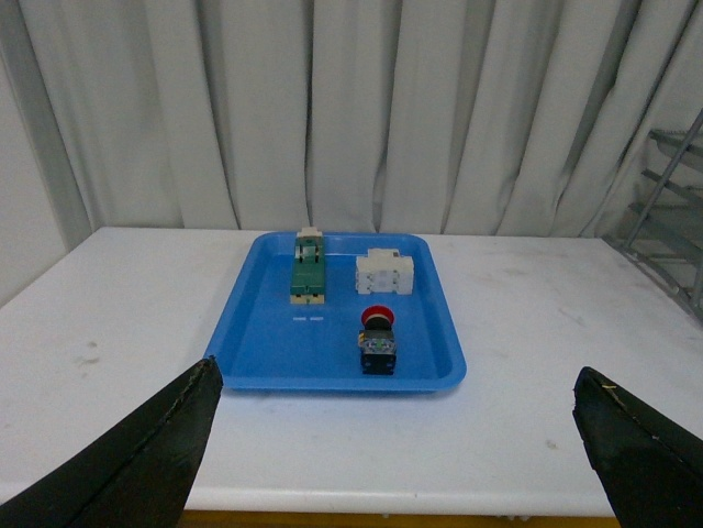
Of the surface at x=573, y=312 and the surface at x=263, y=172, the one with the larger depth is the surface at x=263, y=172.
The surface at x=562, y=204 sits 27.6 inches from the camera.
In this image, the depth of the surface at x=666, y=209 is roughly 24.8 inches.
